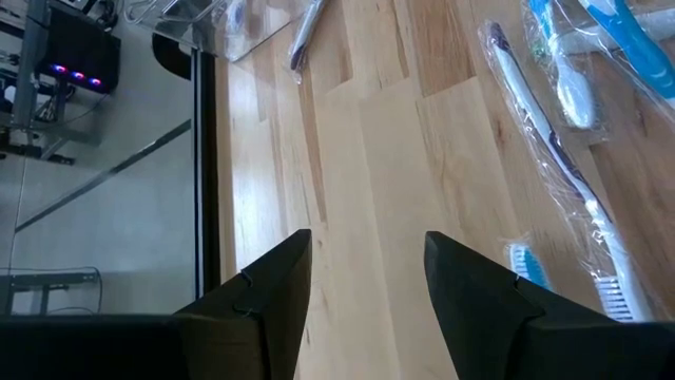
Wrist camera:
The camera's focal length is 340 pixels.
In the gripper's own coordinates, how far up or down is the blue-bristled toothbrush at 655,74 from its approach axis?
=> up 0.054 metres
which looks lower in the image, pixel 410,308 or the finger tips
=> pixel 410,308
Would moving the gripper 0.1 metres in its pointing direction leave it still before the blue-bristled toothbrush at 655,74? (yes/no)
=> no
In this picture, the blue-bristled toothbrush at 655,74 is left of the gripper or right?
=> right
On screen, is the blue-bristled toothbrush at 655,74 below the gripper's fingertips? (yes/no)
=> no
